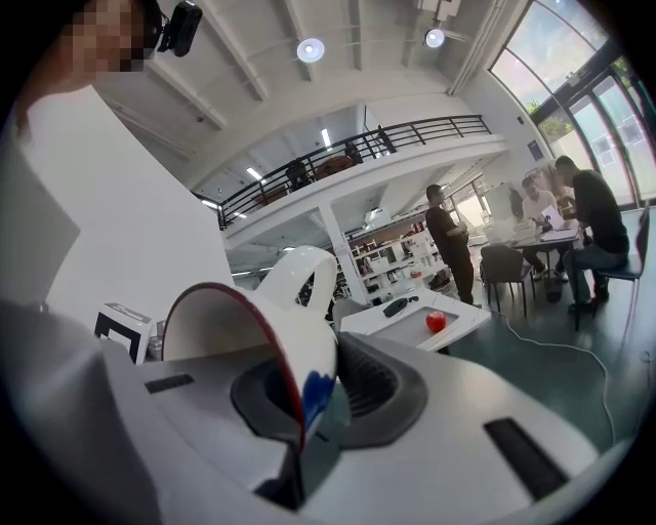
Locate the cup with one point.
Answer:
(236, 329)

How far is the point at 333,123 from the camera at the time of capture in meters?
4.33

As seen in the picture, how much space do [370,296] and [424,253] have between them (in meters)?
1.33

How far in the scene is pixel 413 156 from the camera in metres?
2.57

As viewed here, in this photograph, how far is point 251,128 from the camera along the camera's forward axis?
3121 millimetres

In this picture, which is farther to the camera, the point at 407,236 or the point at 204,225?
the point at 407,236

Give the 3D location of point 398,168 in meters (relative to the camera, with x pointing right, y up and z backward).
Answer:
(1.299, 1.754, -2.685)

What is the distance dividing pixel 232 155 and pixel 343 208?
3493mm

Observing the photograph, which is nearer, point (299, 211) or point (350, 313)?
point (350, 313)

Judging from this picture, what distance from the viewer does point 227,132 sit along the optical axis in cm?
308.8

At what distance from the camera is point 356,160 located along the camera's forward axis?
320.2 cm

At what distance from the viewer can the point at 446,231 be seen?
144.1 cm

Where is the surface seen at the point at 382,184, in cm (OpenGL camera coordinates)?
(101.9, 148.5, -288.7)

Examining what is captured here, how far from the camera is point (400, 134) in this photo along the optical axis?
9.467 ft

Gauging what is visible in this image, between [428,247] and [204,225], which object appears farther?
[428,247]

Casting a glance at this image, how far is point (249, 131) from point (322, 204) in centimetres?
309.2

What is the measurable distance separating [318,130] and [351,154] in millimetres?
2708

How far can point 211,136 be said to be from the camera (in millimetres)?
3072
